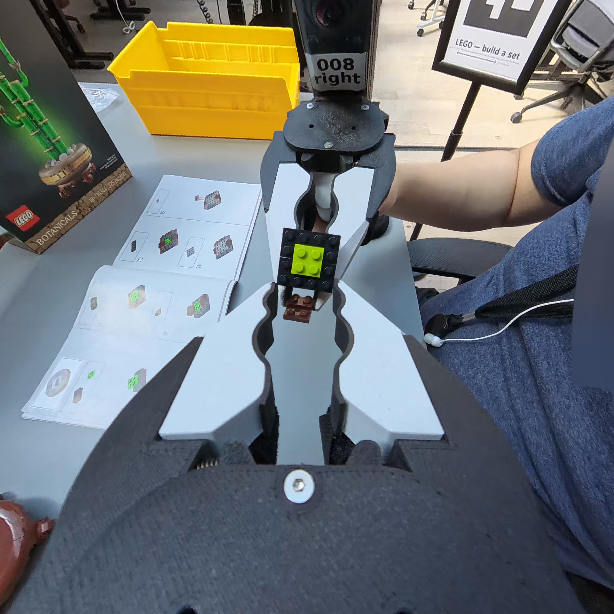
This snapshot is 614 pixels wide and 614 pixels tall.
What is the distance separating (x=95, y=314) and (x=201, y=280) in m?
0.129

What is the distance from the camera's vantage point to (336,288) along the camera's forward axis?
4.97 inches

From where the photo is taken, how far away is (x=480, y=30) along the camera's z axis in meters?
0.595

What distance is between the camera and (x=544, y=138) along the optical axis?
0.948 ft

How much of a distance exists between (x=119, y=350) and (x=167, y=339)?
0.054m

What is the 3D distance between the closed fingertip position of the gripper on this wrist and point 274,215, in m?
0.054

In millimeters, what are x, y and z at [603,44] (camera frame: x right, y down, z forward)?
(1678, -1485, 1456)

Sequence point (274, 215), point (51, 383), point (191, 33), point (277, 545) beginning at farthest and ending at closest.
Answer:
point (191, 33)
point (51, 383)
point (274, 215)
point (277, 545)

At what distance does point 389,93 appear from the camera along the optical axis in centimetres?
211.1

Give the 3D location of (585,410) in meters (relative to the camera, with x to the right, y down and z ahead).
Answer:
(0.201, 0.075, 0.186)

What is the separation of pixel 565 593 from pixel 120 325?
37.6cm

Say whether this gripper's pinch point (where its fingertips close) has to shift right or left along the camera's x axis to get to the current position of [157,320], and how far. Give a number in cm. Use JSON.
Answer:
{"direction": "left", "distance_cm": 18.0}

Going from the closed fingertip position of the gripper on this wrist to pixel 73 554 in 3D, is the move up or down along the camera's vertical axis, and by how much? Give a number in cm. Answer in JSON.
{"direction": "down", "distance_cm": 5.8}

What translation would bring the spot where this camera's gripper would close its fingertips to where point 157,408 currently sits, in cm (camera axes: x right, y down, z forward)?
(-4.0, 4.2, -8.3)

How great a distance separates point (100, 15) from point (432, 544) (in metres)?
4.812

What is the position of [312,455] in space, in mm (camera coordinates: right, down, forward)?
(6, 145, 253)

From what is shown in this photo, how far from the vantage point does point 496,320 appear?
10.46 inches

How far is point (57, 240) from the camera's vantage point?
37.1 cm

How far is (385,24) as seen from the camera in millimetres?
2835

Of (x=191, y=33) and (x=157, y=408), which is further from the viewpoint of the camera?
(x=191, y=33)

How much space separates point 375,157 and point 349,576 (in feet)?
0.664

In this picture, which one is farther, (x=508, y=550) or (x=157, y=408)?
(x=157, y=408)

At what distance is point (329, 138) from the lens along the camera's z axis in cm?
18.0

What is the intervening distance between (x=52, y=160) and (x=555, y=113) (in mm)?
3031

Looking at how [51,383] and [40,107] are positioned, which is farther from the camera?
[40,107]

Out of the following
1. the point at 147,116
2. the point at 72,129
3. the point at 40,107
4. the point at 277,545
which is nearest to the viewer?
the point at 277,545

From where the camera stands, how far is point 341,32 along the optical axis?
0.475 feet
